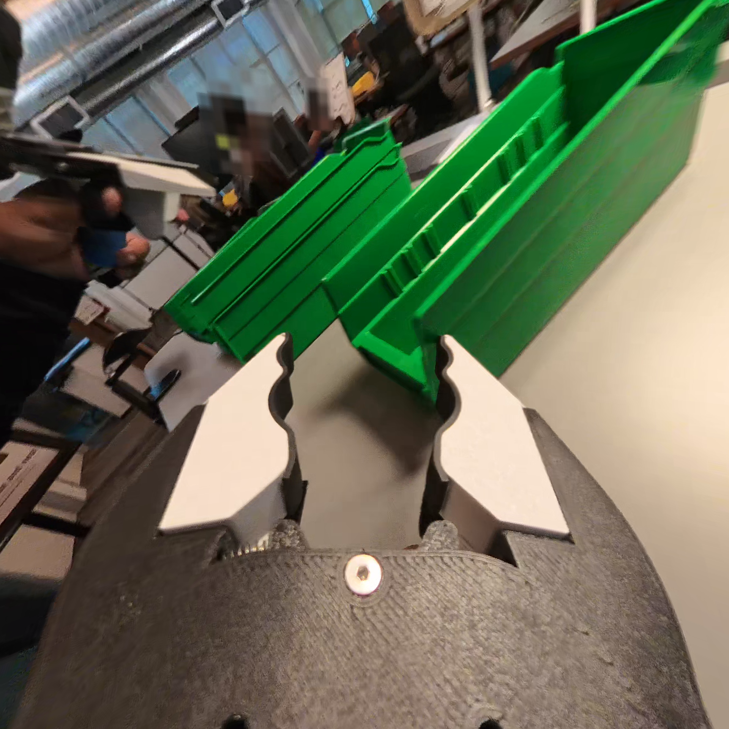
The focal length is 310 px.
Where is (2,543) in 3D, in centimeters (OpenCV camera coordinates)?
(-59.3, 29.4, 50.1)

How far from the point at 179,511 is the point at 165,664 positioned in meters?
0.027

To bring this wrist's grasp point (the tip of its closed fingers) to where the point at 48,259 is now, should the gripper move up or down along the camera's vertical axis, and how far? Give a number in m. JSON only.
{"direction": "up", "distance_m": 0.078}

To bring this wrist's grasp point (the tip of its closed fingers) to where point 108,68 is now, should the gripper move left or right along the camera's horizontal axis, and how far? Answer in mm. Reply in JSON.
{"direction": "left", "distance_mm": 3791}

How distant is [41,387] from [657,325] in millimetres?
5478

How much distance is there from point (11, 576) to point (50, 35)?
489.0 centimetres

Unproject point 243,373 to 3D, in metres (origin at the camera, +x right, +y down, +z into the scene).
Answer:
(-0.041, 0.003, 0.103)

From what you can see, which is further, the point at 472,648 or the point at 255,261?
the point at 255,261

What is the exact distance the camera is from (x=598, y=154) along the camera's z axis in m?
0.164

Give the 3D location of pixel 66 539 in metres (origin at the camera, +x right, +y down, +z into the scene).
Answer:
(-2.186, 1.284, 2.241)

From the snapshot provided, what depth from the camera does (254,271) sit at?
31.2 cm

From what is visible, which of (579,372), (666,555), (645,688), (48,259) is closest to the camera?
(645,688)

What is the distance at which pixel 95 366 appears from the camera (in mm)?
3244

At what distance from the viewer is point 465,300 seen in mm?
156

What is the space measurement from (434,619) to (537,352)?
0.200 metres

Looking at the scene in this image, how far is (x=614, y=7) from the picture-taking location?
1.142 m

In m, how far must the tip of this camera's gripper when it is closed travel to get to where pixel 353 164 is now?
0.258

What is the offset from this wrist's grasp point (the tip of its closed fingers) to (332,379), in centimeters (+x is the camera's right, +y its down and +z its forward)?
(-3.2, 3.0, 16.1)

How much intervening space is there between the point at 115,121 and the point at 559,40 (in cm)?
666.7

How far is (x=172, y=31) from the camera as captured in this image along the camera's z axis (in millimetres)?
4787

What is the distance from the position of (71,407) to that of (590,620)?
545.7 centimetres

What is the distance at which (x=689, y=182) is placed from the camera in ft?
0.734

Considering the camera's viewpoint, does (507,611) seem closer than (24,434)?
Yes

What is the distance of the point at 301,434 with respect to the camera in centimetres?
28.9

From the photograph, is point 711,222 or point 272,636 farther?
point 711,222

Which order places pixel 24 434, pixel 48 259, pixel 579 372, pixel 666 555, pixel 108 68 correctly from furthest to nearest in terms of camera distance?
pixel 108 68
pixel 24 434
pixel 48 259
pixel 579 372
pixel 666 555

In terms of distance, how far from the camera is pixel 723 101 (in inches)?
10.00
